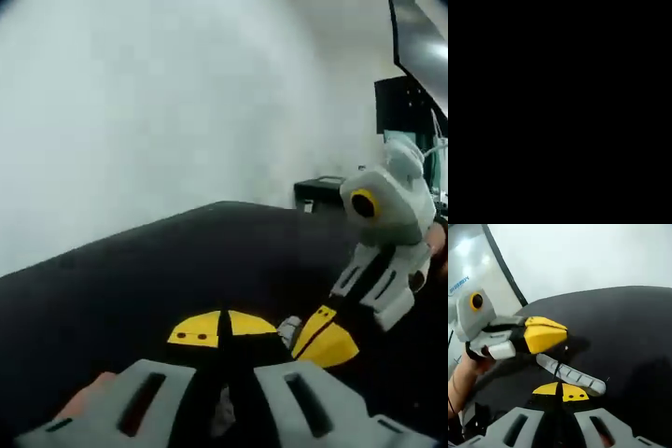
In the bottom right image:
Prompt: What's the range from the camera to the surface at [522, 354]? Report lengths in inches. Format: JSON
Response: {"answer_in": 9.1}

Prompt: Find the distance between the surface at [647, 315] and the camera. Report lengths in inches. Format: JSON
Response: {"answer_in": 5.8}

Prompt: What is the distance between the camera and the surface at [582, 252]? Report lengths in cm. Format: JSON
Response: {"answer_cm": 31.2}

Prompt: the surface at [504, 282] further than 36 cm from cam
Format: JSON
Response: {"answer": true}

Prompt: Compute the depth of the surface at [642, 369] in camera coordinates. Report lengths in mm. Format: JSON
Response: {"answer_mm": 89}

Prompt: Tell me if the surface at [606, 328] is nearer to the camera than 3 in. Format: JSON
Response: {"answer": false}

